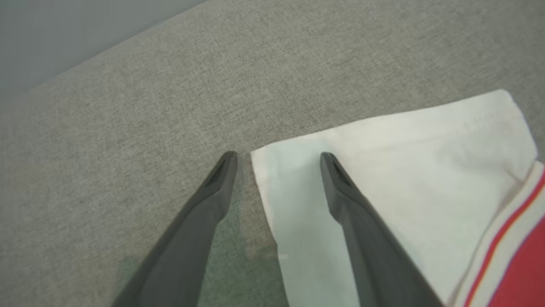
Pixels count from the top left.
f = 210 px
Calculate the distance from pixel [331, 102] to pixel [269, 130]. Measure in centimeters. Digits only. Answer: 3.7
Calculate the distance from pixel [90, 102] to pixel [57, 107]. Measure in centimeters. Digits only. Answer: 2.6
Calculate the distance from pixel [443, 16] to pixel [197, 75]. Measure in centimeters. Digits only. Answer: 15.7
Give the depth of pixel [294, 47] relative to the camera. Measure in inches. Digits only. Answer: 4.9
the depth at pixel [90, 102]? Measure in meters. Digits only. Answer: 0.126
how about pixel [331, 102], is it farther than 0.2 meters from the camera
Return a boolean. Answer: False
